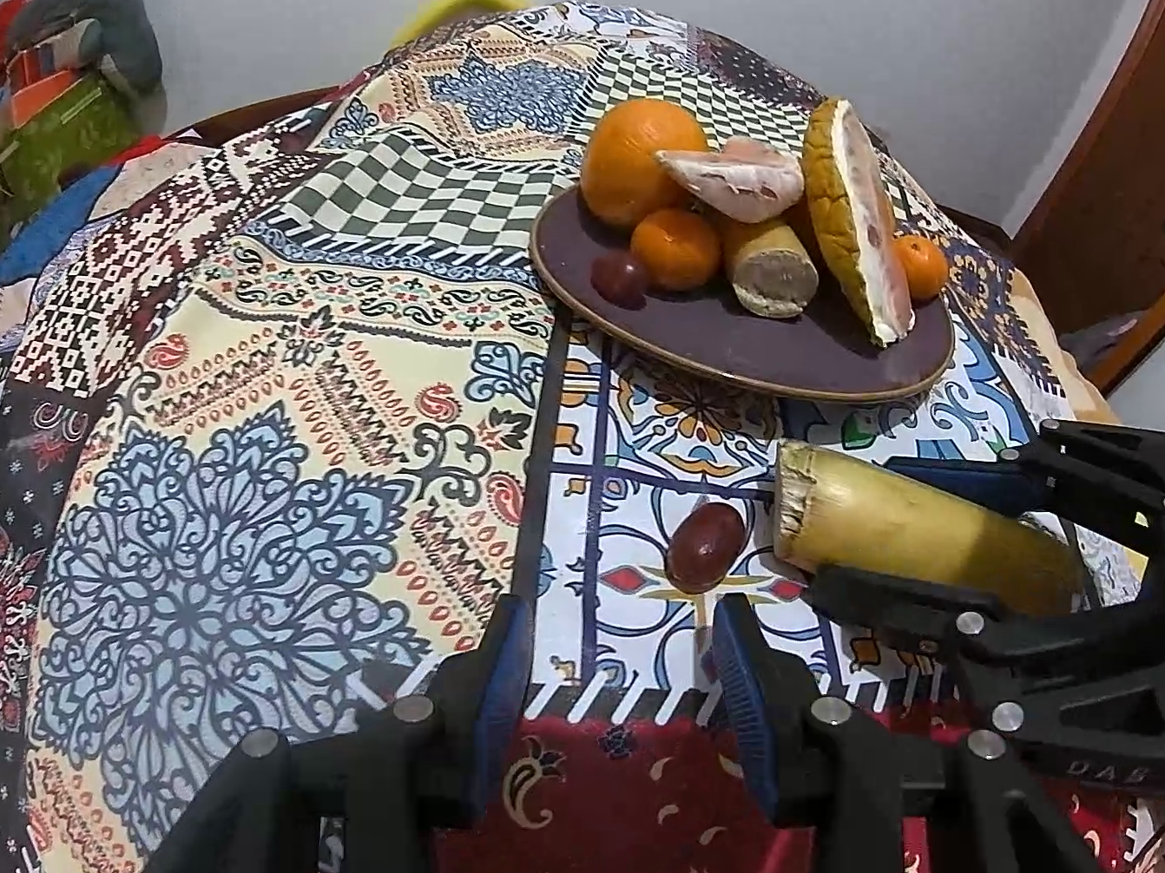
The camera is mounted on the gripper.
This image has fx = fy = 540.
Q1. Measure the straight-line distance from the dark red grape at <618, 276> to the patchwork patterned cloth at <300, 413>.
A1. Around 0.123 m.

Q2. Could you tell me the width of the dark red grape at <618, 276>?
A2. It measures about 0.023 m.

